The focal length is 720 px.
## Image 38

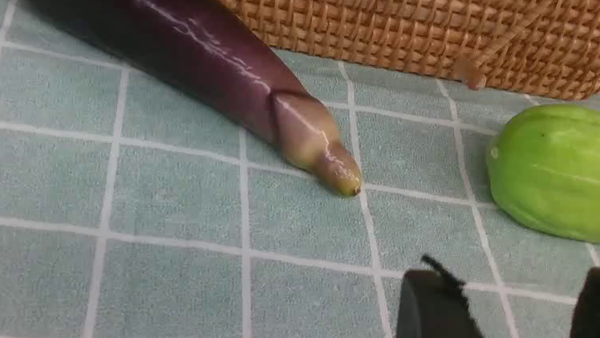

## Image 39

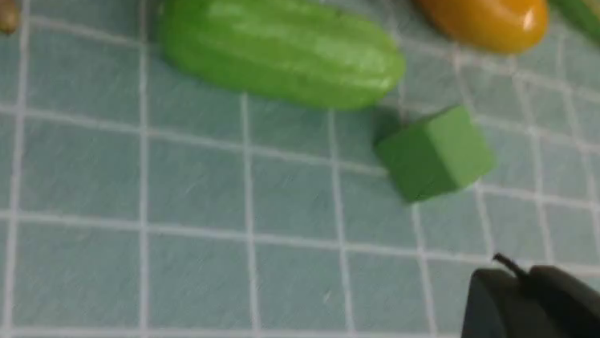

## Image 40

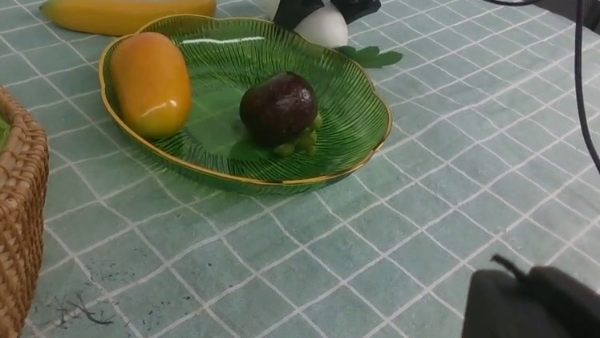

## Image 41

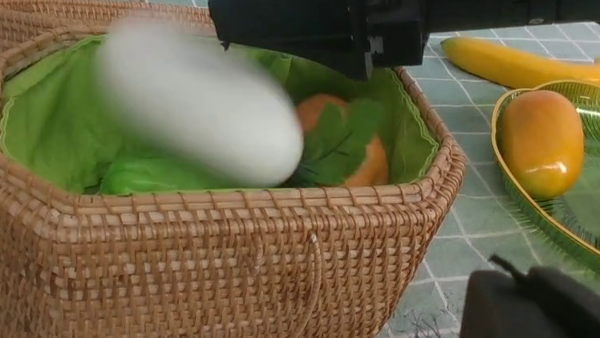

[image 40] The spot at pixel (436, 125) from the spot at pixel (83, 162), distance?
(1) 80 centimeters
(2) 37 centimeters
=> 2
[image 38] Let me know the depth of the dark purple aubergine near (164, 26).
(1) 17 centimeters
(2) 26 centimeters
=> 2
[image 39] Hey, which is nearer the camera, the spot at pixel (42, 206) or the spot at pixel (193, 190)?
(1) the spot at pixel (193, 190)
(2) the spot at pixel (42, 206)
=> 2
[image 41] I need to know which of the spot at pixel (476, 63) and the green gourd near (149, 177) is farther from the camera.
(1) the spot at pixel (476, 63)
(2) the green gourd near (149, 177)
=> 1
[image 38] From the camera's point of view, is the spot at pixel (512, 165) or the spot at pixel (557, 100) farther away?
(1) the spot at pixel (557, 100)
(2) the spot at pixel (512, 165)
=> 1
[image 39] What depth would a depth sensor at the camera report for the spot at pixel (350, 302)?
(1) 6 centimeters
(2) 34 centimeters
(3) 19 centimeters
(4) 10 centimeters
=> 2
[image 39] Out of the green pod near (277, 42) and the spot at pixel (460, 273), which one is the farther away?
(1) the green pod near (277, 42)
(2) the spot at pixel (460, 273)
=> 2
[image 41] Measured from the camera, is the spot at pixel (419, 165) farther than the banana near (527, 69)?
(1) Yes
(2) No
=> 2
